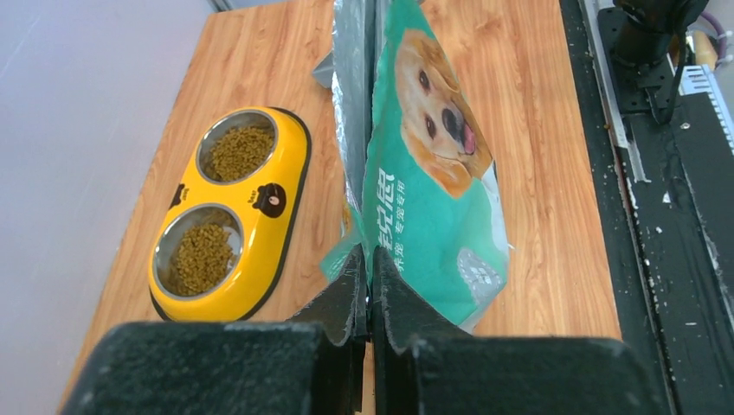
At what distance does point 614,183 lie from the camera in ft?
1.542

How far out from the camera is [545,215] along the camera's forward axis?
1.530 feet

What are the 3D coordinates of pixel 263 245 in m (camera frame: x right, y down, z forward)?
(-0.148, 0.047, 0.502)

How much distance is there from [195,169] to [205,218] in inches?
3.22

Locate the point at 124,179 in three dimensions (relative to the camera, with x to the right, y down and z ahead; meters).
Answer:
(-0.413, -0.053, 0.614)

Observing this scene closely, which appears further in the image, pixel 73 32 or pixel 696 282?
pixel 73 32

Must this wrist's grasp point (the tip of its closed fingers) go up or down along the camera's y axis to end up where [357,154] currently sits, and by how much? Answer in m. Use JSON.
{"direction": "up", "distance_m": 0.041}

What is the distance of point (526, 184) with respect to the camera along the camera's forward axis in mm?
489

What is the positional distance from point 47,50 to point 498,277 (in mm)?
644

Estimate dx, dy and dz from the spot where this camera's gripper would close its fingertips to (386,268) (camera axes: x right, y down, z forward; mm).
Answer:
(5, 1, -32)

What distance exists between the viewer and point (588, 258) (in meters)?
0.433

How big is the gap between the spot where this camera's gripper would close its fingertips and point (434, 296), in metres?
0.059

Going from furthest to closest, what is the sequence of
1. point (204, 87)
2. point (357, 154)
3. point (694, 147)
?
point (204, 87), point (694, 147), point (357, 154)

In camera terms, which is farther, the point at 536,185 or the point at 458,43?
the point at 458,43

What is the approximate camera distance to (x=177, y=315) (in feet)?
1.607

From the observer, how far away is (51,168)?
50.6cm

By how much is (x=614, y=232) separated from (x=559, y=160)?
0.112m

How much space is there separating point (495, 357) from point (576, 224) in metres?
0.482

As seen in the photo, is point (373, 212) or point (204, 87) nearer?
point (373, 212)

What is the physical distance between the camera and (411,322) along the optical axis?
0.254 feet

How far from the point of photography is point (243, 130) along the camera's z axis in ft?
2.011

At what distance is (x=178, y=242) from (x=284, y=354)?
1.899 ft

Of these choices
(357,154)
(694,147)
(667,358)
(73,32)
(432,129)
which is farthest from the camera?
(73,32)

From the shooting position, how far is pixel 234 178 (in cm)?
58.5

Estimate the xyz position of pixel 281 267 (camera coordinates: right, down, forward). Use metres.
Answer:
(-0.127, 0.078, 0.515)

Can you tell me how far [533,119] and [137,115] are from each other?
2.118ft

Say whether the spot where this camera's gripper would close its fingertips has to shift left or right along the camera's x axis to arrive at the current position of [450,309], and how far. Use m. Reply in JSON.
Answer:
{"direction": "right", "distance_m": 0.042}
